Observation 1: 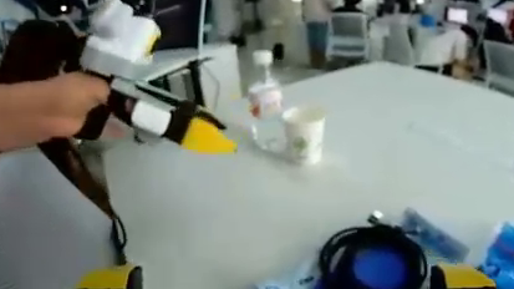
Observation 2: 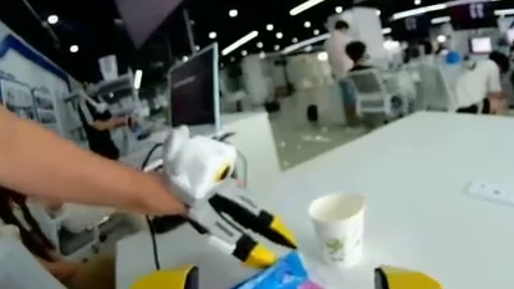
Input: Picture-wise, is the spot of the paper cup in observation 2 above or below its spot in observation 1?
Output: below
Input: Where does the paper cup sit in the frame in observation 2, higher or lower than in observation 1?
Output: lower
